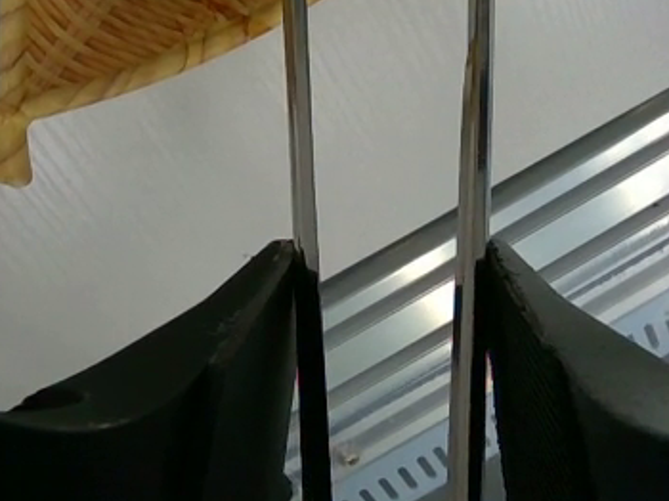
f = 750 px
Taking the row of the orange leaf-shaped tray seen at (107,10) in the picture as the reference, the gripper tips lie below it.
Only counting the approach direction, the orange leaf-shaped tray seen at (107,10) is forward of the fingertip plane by 10.5 cm.
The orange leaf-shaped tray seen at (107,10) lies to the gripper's left.
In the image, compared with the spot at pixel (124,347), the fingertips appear higher.
